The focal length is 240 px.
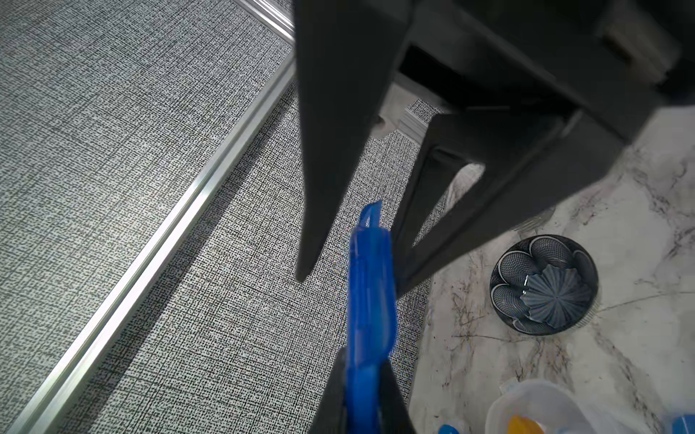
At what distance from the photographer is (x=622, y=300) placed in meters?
0.25

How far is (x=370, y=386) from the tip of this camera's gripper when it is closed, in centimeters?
2.9

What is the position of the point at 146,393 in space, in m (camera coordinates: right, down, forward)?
(-0.281, 0.217, 0.326)

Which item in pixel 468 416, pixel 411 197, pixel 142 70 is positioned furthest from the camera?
pixel 142 70

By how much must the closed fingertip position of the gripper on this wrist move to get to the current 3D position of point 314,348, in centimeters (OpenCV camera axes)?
(-7.2, 15.7, 32.7)

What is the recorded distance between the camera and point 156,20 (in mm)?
437

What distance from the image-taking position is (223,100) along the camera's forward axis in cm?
45.5

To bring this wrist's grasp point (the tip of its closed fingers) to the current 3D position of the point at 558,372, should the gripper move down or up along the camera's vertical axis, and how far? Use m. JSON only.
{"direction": "down", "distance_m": 0.105}

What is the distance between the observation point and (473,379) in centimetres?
34.0

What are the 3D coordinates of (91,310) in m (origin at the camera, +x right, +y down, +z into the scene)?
(-0.345, 0.109, 0.316)

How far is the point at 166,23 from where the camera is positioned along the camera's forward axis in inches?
17.45

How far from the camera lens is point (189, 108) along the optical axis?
0.43 meters

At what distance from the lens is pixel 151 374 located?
332mm

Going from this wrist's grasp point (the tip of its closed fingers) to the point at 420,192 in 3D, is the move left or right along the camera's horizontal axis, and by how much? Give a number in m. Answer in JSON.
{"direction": "right", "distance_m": 0.027}

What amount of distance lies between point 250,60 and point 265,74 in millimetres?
37

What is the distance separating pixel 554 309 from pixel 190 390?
0.49m

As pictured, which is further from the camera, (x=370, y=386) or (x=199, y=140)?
(x=199, y=140)

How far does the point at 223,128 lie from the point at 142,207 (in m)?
0.18

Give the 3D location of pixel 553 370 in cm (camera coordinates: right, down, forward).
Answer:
(22.0, 15.6, 27.0)

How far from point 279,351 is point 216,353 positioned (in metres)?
0.09

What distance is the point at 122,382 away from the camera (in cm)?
31.9

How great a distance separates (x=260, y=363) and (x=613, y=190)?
1.762ft

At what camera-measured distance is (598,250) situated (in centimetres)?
28.5

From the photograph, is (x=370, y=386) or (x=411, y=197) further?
(x=411, y=197)

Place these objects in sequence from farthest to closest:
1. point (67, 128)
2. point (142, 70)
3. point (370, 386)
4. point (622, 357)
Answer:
point (142, 70) > point (67, 128) > point (622, 357) > point (370, 386)

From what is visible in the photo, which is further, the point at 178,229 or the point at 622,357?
the point at 178,229

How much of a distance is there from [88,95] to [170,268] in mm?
278
